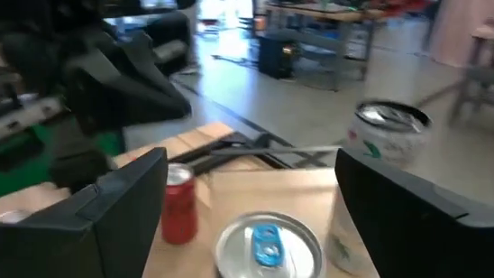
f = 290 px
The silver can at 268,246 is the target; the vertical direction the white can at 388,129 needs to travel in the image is down.
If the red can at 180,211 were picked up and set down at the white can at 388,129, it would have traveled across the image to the right.
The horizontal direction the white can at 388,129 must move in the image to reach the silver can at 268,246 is left.
